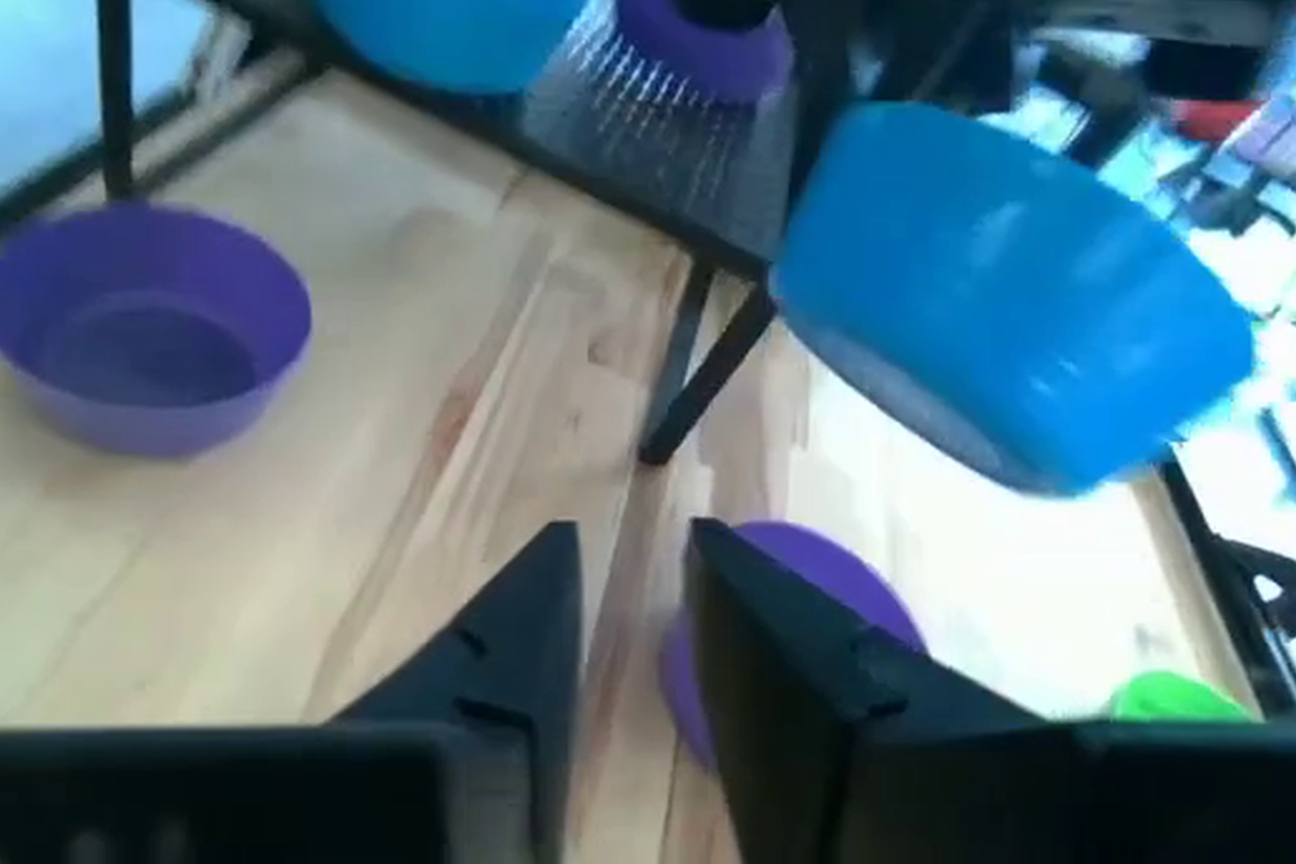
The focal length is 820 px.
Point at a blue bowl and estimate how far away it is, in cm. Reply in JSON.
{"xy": [460, 23], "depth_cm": 29.0}
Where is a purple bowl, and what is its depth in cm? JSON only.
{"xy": [141, 302], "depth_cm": 36.6}
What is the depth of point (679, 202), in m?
0.33
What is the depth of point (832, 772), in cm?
6.1
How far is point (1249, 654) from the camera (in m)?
0.50
